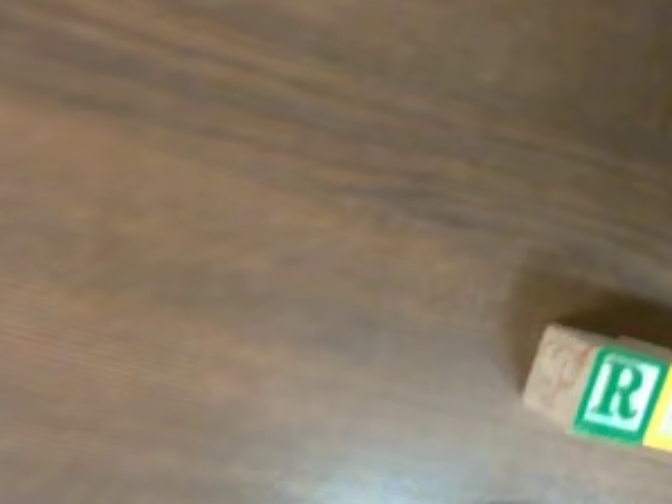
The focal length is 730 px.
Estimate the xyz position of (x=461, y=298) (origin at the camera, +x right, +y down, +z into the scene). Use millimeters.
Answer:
(43, 16, 247)

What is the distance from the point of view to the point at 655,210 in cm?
26.3

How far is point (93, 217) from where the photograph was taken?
0.696 ft

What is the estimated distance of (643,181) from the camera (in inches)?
10.24

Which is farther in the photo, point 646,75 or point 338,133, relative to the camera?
point 646,75

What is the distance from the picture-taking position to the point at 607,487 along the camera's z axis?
277 mm

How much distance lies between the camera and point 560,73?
0.805 feet

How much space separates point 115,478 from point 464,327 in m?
0.12

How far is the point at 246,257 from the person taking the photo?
0.23 metres

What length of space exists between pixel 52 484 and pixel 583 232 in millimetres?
194

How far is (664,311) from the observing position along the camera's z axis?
271 millimetres

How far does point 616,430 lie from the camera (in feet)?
0.77

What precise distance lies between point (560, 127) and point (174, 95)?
12.7 centimetres

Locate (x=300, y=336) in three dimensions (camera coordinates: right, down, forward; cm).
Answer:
(-1.2, 2.7, 23.4)

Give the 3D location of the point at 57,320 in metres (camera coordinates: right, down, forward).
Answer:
(-0.081, 0.020, 0.214)

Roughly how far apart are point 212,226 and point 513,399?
4.87 inches

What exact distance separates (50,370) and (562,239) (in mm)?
173

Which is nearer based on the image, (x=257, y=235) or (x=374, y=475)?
(x=257, y=235)

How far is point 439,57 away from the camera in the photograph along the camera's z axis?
23.3 centimetres

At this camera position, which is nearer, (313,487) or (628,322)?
(313,487)

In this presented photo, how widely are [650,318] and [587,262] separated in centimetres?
3.7
